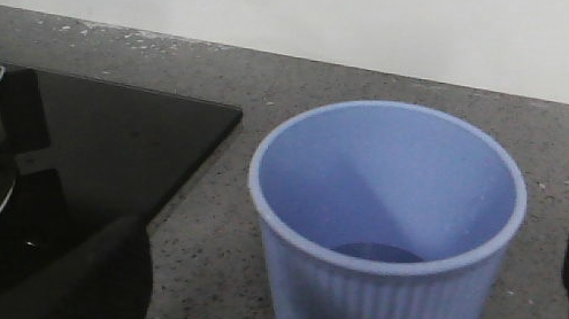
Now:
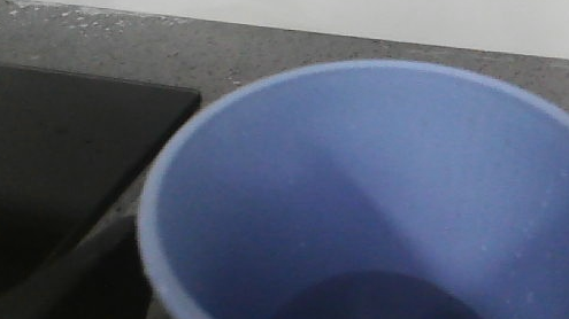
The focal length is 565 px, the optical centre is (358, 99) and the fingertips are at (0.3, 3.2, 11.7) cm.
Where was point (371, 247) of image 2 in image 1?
[369, 225]
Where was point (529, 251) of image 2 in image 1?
[472, 229]
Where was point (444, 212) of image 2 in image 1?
[417, 206]
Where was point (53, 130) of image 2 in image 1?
[129, 134]
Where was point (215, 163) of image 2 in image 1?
[280, 163]
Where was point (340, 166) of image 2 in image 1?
[357, 169]
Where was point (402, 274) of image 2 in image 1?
[388, 245]
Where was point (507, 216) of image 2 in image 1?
[459, 206]
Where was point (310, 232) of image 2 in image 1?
[331, 212]
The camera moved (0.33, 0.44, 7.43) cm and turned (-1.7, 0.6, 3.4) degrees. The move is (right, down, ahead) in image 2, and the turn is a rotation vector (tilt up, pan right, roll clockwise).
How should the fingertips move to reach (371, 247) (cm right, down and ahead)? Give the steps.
In image 1: (369, 225)
Lens distortion: small
Without the rotation = (369, 225) rotated by (1.7, -0.6, -3.4) degrees = (370, 207)
Parallax in y = 207 - 247 = -40 px
Pixels from centre = 207 - 99 = 108 px
Depth = (focal length * move down - pixels from centre * move ahead) / parallax = (565 * 0.44 - 108 * 7.43) / (-40) = (248.6 - 802.44) / (-40) = -553.84 / (-40) = 13.8 cm
Right of the camera = (x - centre x) * depth / focal length = (371 - 358) * 13.8 / 565 = 0.3 cm
Down from the camera = (y - centre y) * depth / focal length = (247 - 99) * 13.8 / 565 = 3.6 cm
From the fingertips = (right, down, depth) - fingertips = (0.3, 3.6, 13.8) - (0.3, 3.2, 11.7) = (0.0, 0.4, 2.1) cm
Between the fingers? no
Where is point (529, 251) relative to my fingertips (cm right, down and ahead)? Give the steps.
In image 1: (472, 229)
Lens distortion: small
Without the rotation = (472, 229) rotated by (1.7, -0.6, -3.4) degrees = (472, 204)
Parallax in x = 472 - 529 = -57 px
Pixels from centre = 472 - 358 = 114 px
Depth = (focal length * move right - pixels from centre * move ahead) / parallax = (565 * 0.33 - 114 * 7.43) / (-57) = (186.45 - 847.02) / (-57) = -660.57 / (-57) = 11.6 cm
Right of the camera = (x - centre x) * depth / focal length = (529 - 358) * 11.6 / 565 = 3.5 cm
Down from the camera = (y - centre y) * depth / focal length = (251 - 99) * 11.6 / 565 = 3.1 cm
From the fingertips = (right, down, depth) - fingertips = (3.5, 3.1, 11.6) - (0.3, 3.2, 11.7) = (3.2, -0.1, -0.1) cm
Between the fingers? maybe
